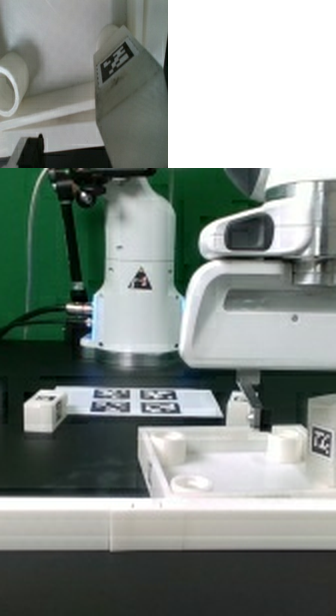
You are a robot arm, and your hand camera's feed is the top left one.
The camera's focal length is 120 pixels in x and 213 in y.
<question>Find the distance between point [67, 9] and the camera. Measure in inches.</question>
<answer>Around 5.1 inches.</answer>
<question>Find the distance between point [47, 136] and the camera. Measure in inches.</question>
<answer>Around 5.4 inches.</answer>
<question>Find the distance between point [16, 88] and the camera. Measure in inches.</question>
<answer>Around 4.9 inches.</answer>
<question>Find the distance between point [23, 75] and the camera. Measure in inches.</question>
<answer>Around 5.3 inches.</answer>
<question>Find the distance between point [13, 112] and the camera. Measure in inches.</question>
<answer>Around 5.1 inches.</answer>
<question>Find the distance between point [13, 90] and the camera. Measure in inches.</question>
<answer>Around 5.7 inches.</answer>
